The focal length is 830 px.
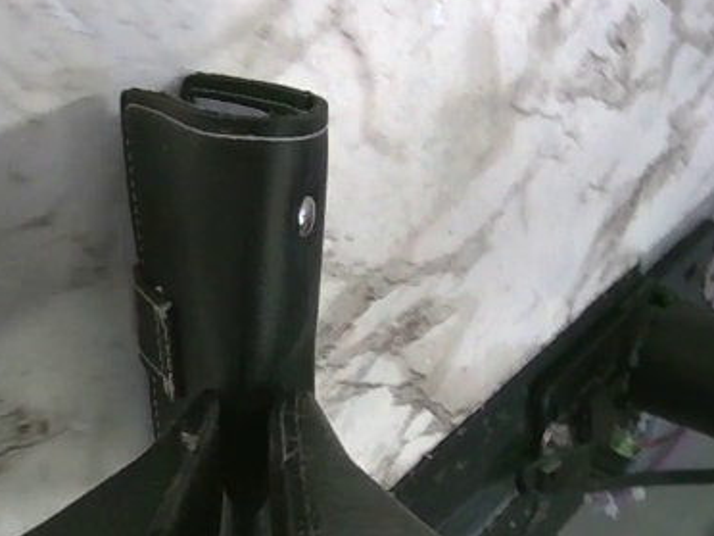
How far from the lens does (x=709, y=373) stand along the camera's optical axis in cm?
40.6

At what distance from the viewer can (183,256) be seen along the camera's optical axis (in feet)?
0.443

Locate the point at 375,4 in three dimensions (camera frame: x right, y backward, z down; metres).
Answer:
(0.004, -0.238, -0.074)

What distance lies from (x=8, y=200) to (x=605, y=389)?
1.080ft

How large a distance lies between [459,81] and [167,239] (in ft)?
0.543

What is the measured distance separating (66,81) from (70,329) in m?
0.056

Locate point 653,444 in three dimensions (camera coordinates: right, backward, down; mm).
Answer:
(182, -525, 110)

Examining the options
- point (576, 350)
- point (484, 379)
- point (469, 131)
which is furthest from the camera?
point (576, 350)

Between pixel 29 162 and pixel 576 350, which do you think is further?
pixel 576 350

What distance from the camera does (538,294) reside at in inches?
14.35

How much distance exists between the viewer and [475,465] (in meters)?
0.362

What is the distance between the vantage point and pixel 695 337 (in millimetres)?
414

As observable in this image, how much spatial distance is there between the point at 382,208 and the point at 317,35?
0.206 ft

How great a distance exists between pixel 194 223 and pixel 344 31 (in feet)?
0.386

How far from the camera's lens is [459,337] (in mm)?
323

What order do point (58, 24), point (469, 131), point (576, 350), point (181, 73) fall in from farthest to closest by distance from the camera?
1. point (576, 350)
2. point (469, 131)
3. point (181, 73)
4. point (58, 24)

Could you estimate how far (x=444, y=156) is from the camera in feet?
0.928

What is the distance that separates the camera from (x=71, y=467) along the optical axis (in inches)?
7.78

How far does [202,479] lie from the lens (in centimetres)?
10.9

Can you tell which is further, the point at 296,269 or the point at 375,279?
the point at 375,279

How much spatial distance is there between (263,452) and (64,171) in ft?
0.261

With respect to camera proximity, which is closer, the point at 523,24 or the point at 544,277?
the point at 523,24

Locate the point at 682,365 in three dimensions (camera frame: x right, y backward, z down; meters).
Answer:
(0.156, -0.413, 0.048)
